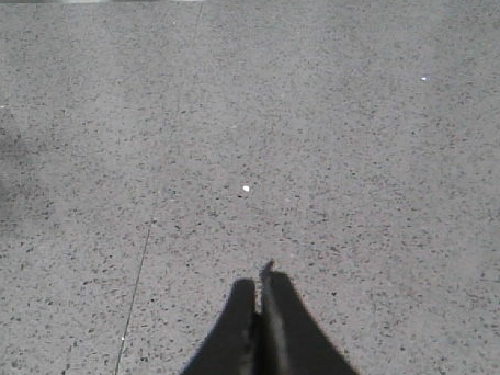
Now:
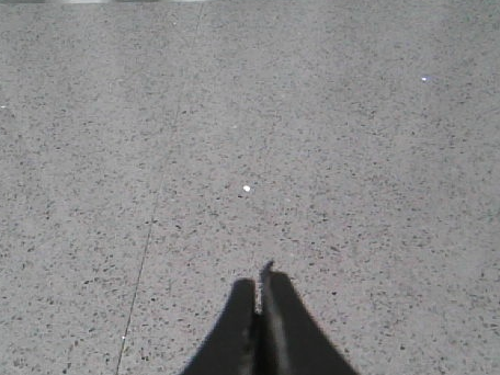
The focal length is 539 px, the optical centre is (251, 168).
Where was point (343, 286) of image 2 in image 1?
[343, 287]
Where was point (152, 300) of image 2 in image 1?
[152, 301]
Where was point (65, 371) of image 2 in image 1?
[64, 372]
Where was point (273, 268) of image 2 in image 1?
[273, 268]
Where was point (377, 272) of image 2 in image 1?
[377, 272]
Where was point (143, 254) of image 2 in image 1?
[142, 255]
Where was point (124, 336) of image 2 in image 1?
[123, 336]
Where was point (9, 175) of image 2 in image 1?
[8, 176]
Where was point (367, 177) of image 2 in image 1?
[367, 176]
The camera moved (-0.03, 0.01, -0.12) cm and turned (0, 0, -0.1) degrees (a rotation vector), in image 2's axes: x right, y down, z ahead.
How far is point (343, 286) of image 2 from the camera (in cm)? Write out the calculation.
Same point in image 1: (343, 287)
Lens distortion: small
Without the rotation = (343, 287) rotated by (0, 0, 0.1) degrees = (343, 287)
Disparity in y = 287 − 286 = 1 px, too small to triangulate
Depth by eye ≈ 32.5 cm
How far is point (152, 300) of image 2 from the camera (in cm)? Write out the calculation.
Same point in image 1: (152, 301)
Lens distortion: small
Without the rotation = (152, 301) rotated by (0, 0, 0.1) degrees = (152, 301)
Disparity in y = 301 − 300 = 1 px, too small to triangulate
Depth by eye ≈ 32.2 cm
